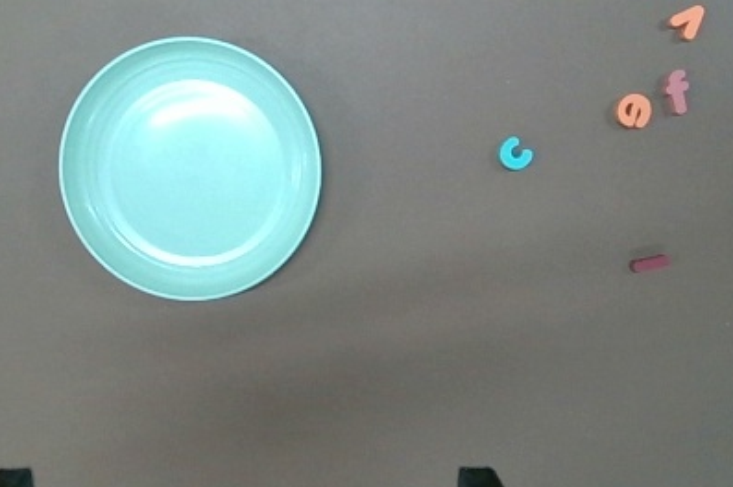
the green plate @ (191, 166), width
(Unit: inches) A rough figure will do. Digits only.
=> 8
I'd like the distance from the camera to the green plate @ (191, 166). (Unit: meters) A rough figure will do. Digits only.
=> 0.55
